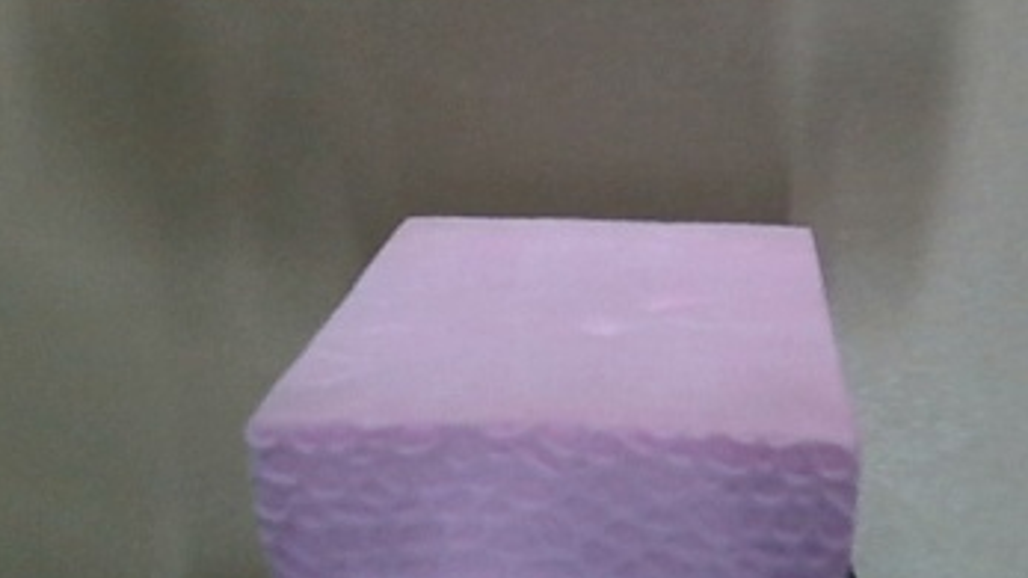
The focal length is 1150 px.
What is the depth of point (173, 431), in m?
0.195
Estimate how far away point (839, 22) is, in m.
0.176
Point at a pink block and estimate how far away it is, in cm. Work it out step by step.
Pixel: (555, 457)
Edge pixels: (265, 537), (848, 537)
Apparent size = 848 - 265 = 583 px
Actual size ~ 5.7 cm
Distance from the camera = focal length * actual size / apparent size = 1150 * 5.7 / 583 = 11.2 cm
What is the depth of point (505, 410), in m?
0.108
